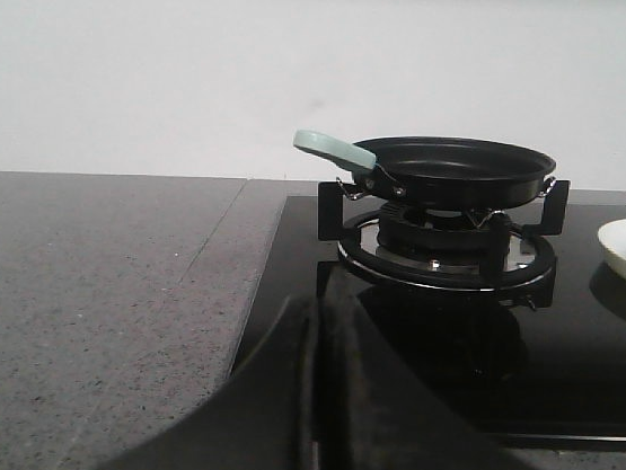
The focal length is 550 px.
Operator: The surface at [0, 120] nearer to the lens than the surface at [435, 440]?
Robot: no
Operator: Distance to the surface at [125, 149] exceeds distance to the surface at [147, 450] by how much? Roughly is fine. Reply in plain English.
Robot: My estimate is 67 cm.
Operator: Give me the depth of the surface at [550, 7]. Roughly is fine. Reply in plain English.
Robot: Roughly 66 cm from the viewpoint.
